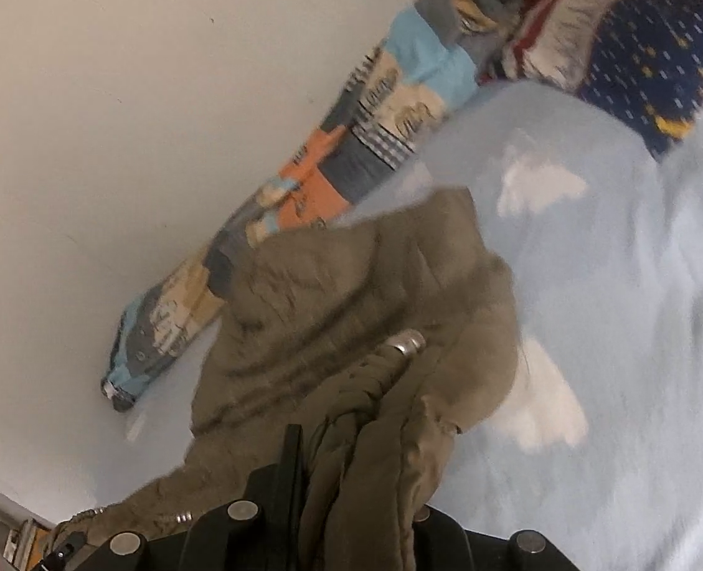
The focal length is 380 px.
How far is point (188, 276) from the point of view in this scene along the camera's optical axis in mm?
1118

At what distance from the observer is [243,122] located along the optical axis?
47.44 inches

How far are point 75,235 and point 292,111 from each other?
1.056 meters

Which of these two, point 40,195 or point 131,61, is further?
point 40,195

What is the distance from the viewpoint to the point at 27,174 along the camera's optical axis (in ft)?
3.745

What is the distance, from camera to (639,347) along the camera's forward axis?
225 millimetres

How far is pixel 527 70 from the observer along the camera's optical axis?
0.639 meters

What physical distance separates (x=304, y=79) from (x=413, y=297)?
1.053m

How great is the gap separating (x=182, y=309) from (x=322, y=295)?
2.355ft

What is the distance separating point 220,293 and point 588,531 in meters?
0.970

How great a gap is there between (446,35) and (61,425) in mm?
1498

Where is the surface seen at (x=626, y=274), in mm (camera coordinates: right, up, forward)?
(239, 18, 271)

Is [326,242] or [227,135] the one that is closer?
[326,242]

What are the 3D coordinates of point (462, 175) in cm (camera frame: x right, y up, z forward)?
(18.7, 18.6, 60.8)

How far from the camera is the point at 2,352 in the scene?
33.36 inches

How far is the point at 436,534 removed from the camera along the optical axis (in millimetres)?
67

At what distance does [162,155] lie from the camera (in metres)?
1.229

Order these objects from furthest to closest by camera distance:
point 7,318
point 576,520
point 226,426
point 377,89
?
point 7,318 > point 377,89 > point 226,426 > point 576,520

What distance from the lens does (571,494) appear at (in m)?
0.200

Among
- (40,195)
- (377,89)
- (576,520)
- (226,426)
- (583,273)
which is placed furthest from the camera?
(40,195)

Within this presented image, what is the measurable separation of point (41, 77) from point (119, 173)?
0.565m

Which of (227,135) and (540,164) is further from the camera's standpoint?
(227,135)

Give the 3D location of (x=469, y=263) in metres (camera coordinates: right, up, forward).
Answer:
(0.118, 0.024, 0.372)
